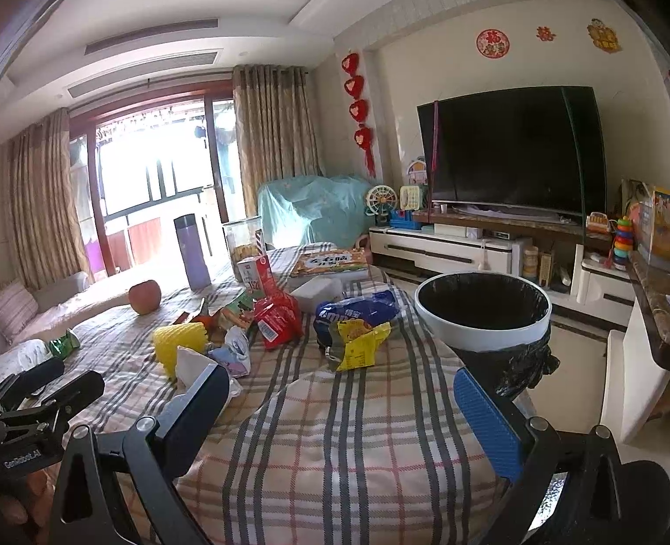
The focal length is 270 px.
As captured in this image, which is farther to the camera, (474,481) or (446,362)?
(446,362)

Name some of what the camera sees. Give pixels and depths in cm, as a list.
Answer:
- black-lined bin [482, 312]: 40.8 cm

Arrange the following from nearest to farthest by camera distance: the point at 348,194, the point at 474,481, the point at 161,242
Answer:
the point at 474,481 < the point at 348,194 < the point at 161,242

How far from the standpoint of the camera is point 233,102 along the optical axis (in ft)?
7.398

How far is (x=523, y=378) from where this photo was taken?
253 mm

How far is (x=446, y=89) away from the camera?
1.503 metres

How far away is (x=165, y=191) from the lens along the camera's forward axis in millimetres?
3306

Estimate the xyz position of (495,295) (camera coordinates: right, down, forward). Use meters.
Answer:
(0.269, 0.035, 0.395)

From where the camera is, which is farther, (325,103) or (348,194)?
(325,103)

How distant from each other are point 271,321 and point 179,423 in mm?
286

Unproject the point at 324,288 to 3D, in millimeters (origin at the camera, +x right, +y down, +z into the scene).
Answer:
(-16, 25, 415)

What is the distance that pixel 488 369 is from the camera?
0.795 feet

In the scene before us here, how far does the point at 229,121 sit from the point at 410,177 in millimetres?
2215

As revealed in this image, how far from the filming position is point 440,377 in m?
0.231

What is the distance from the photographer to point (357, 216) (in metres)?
2.102

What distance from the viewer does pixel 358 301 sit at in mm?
322

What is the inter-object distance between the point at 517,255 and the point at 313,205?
5.091 feet

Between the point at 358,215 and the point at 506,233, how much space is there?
113.7 cm
